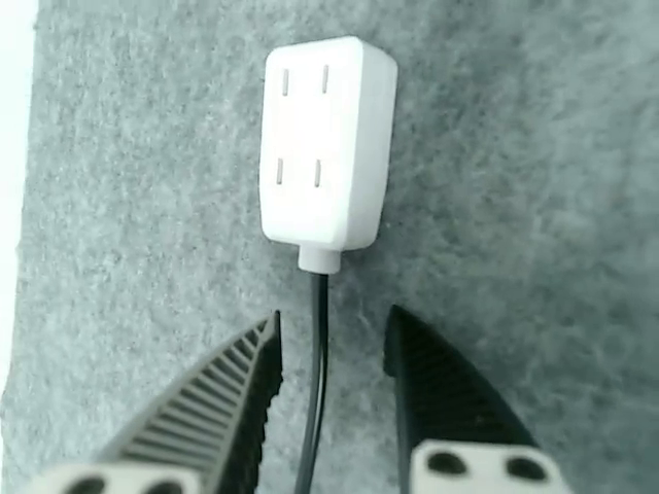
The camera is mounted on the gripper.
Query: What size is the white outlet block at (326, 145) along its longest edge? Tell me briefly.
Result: Estimated 6.0 centimetres.
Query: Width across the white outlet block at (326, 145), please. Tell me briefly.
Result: Close to 3.5 centimetres.
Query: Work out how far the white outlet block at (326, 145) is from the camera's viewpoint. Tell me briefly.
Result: 11.9 centimetres from the camera.
